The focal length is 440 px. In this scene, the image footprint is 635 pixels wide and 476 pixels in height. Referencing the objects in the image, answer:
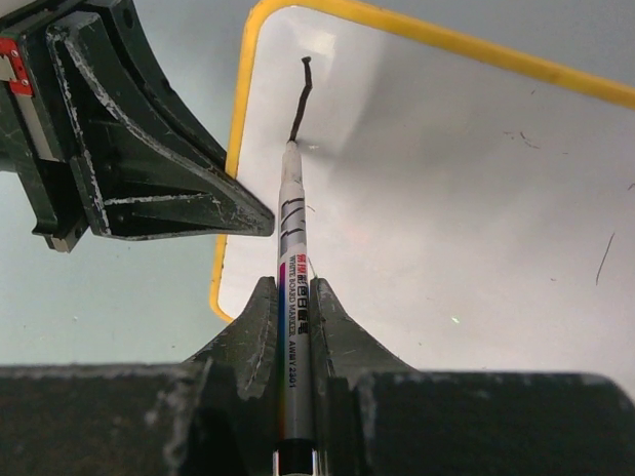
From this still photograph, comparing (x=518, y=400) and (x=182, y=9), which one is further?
(x=182, y=9)

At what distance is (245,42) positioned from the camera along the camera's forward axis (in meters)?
0.157

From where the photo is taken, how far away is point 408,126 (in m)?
0.173

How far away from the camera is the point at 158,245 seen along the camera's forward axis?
0.316 metres

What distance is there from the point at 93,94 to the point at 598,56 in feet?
1.162

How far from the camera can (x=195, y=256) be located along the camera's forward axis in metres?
0.317

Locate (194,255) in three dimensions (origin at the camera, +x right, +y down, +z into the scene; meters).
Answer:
(-0.090, 0.013, 0.317)

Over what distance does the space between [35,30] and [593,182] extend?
0.696 ft

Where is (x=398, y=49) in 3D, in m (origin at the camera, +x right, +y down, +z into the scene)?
(0.028, -0.065, 0.152)

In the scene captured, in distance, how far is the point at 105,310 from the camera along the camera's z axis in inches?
12.24

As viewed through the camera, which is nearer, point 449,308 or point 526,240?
point 526,240

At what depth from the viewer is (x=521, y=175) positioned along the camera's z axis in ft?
0.595

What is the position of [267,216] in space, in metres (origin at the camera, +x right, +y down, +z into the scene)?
(-0.025, -0.010, 0.214)

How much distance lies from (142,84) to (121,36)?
0.020 m

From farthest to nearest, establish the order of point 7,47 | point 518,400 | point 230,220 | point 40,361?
point 40,361 → point 230,220 → point 7,47 → point 518,400

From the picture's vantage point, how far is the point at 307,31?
0.152 m

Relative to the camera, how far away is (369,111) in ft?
0.560

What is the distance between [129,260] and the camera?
314mm

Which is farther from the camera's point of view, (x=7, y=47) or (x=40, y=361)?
(x=40, y=361)

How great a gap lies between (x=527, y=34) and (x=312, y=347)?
34.4 centimetres

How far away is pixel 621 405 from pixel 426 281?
205mm

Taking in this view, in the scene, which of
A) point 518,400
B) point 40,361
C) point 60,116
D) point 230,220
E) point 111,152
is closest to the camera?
point 518,400

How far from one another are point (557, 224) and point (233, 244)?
157 millimetres
